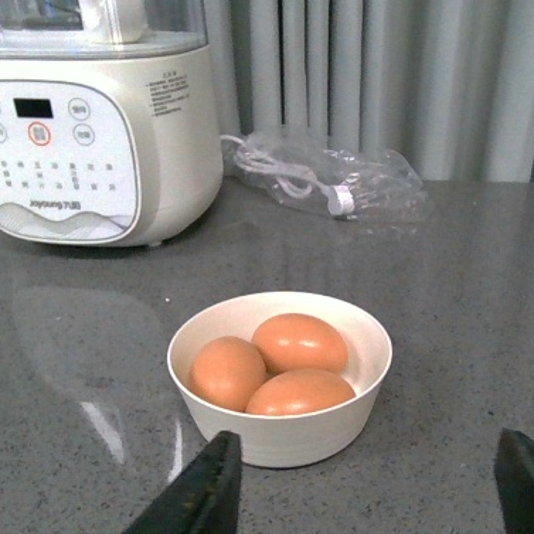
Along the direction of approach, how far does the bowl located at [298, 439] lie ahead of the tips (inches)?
roughly 5.0in
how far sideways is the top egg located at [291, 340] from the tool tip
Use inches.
left: 0.8in
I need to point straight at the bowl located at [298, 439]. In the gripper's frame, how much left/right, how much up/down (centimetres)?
left: 1.5cm, down: 11.2cm
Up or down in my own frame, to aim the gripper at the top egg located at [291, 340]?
down
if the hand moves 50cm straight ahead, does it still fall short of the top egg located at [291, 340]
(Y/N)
N
